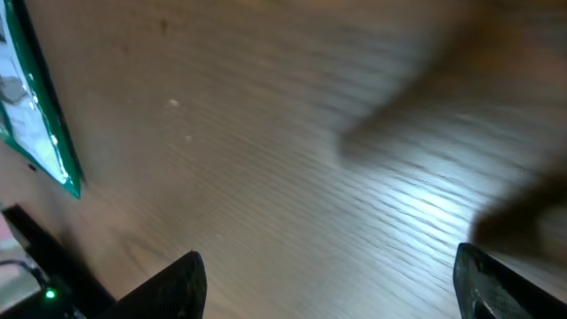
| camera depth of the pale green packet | 9.8 in |
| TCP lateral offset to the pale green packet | Left: 8.7 in |
